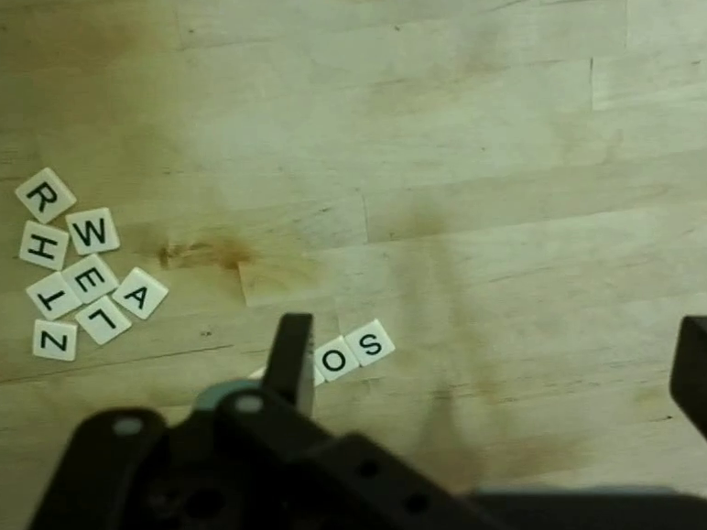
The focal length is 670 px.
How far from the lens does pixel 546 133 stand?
0.295 metres

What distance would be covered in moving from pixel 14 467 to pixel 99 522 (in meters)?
0.294

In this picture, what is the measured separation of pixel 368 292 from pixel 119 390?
13.0 cm

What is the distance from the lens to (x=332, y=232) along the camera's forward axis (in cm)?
30.5

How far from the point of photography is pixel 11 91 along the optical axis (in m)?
0.280

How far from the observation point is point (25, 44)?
10.80 inches

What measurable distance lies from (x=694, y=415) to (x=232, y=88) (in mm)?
214

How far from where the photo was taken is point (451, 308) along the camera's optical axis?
12.62 inches

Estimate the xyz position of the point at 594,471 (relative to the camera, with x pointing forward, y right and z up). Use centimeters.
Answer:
(35.5, 12.8, -11.0)

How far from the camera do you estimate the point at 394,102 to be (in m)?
0.288

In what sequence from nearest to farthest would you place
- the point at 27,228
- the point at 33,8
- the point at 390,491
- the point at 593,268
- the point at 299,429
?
1. the point at 390,491
2. the point at 299,429
3. the point at 33,8
4. the point at 27,228
5. the point at 593,268

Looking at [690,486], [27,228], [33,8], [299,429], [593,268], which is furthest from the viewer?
[690,486]

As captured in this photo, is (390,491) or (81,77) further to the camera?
(81,77)

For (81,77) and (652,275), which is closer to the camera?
(81,77)

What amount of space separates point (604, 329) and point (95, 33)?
0.869 ft

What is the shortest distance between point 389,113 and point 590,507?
22.1 centimetres

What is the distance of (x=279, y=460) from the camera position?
0.316 feet

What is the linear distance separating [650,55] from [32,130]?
0.264m

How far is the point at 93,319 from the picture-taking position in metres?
0.311

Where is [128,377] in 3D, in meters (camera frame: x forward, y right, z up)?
(0.325, -0.108, -0.054)

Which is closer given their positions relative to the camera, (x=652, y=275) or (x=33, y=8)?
(x=33, y=8)

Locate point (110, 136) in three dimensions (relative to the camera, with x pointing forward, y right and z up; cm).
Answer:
(28.8, -10.3, 5.4)

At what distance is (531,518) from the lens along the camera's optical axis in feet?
0.290
